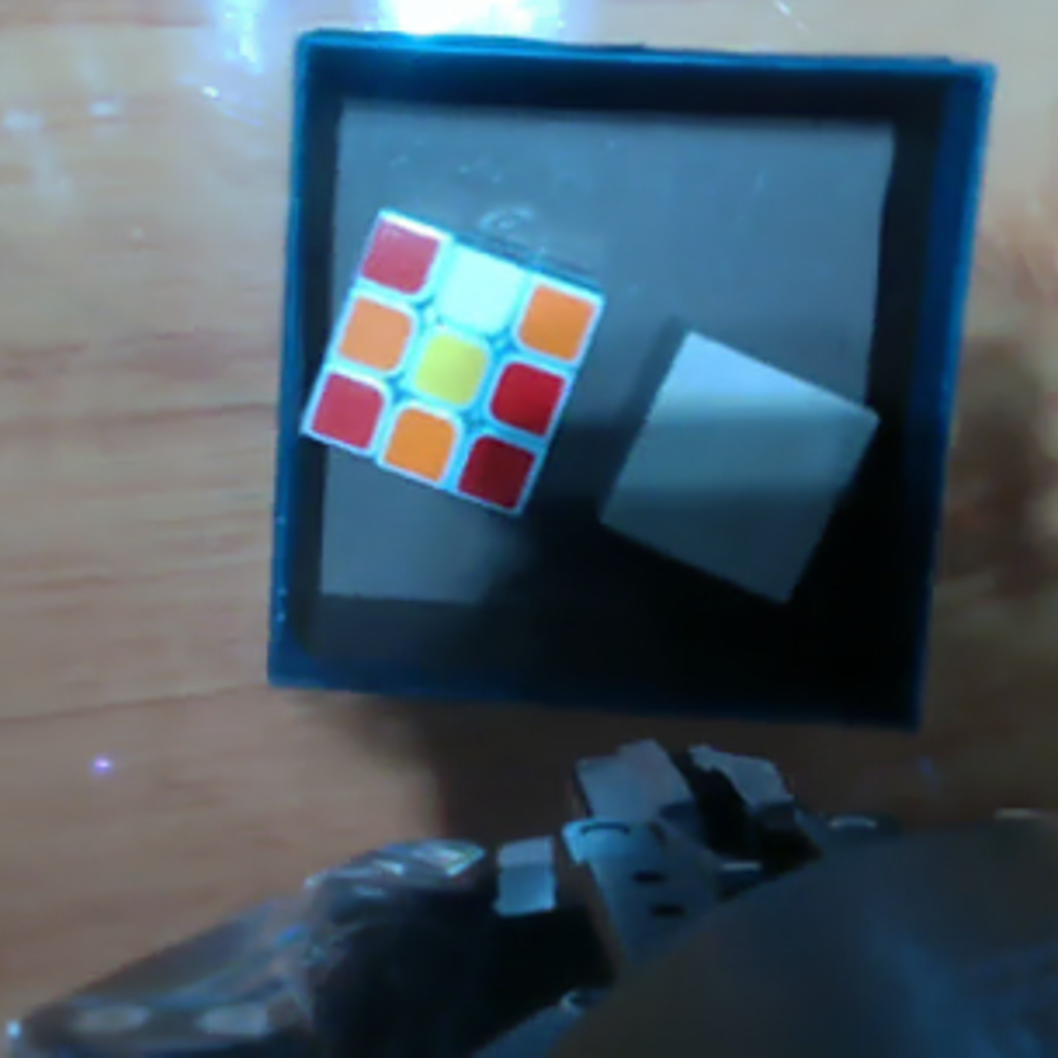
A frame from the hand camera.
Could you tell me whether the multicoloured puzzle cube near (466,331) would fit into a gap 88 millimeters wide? yes
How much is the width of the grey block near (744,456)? Close to 47 millimeters.
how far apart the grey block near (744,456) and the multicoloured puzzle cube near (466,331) Looks like 71 millimeters.
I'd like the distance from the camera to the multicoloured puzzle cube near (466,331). Somewhere near 355 millimeters.
